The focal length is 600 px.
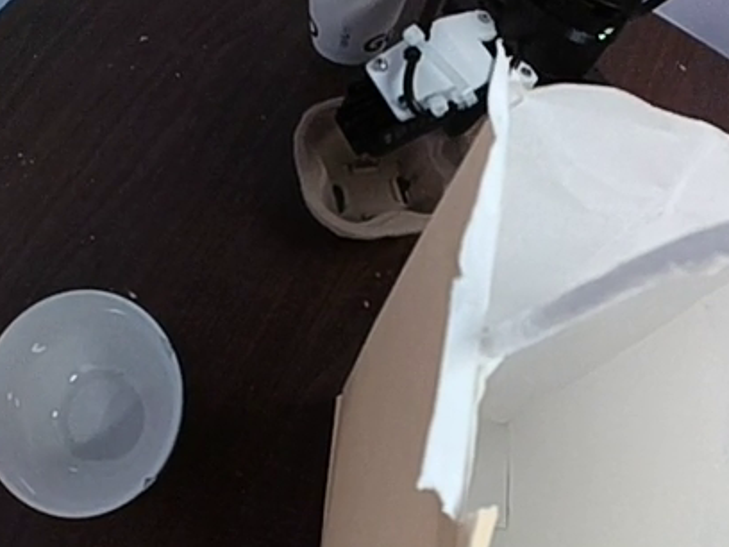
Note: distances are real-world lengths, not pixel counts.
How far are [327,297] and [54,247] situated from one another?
0.192 metres

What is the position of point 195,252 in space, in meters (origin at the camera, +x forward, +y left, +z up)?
(0.386, 0.111, 0.015)

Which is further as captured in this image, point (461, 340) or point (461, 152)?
point (461, 152)

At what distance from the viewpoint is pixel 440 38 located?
0.909 ft

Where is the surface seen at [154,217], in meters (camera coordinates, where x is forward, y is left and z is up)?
(0.393, 0.143, 0.039)

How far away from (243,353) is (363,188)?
0.140 m

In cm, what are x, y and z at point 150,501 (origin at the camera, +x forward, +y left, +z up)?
(32.1, 12.9, -12.9)

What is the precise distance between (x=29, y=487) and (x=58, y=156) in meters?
0.242

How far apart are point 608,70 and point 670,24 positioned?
0.146m

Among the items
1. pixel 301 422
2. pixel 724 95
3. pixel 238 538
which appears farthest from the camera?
pixel 724 95

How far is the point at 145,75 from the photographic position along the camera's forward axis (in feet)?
1.442

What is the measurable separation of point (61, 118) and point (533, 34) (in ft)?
1.130

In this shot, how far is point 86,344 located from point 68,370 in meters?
0.021

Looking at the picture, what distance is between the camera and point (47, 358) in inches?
12.11

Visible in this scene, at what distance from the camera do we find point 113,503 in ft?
0.861

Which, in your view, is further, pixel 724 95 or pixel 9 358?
pixel 724 95

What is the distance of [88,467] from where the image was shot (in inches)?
12.10

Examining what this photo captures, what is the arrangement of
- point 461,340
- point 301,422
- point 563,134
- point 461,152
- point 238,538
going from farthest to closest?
point 461,152, point 301,422, point 238,538, point 563,134, point 461,340

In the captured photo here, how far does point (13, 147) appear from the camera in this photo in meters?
0.403

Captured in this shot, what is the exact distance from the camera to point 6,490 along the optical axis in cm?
31.0

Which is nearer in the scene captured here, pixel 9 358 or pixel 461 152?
pixel 9 358

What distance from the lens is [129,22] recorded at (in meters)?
0.461

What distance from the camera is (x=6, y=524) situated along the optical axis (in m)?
0.303
